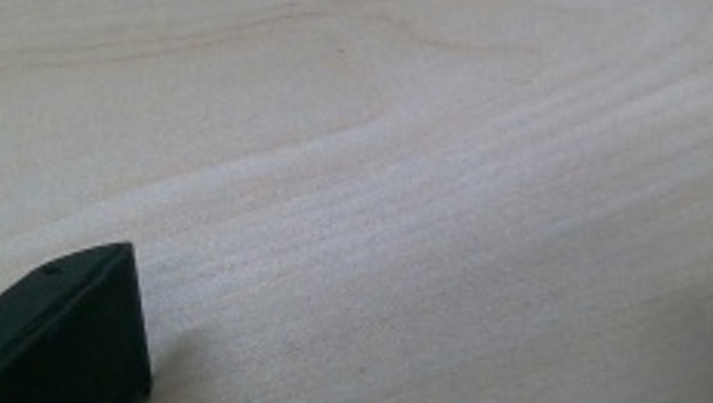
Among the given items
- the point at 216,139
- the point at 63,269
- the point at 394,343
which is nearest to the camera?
the point at 63,269

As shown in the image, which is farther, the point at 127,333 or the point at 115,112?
the point at 115,112

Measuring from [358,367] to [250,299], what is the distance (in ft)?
0.067

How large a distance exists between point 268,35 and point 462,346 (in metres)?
0.071

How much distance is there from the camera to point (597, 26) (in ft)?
0.426

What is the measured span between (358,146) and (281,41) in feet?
0.095

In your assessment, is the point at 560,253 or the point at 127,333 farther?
the point at 560,253

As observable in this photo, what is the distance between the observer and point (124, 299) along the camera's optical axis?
8.3cm

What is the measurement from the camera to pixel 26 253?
11.3 centimetres

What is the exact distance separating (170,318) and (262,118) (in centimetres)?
4.0

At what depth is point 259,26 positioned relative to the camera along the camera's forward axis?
134 mm

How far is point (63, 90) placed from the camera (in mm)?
129

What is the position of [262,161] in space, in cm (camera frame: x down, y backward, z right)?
(-0.7, -11.9, -1.6)

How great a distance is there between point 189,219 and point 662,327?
0.257 ft

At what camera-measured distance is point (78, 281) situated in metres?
0.077

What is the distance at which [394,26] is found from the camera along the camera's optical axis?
0.435 feet

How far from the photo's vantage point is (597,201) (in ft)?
0.364

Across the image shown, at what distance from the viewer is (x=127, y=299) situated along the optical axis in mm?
84

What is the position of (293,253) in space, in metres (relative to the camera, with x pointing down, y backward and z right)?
(0.009, -0.110, -0.010)

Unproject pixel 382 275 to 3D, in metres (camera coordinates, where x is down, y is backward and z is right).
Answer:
(0.012, -0.107, 0.004)

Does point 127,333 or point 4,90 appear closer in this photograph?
point 127,333

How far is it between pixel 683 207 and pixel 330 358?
64 mm

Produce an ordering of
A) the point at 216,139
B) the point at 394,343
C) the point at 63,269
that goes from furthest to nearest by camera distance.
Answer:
1. the point at 216,139
2. the point at 394,343
3. the point at 63,269
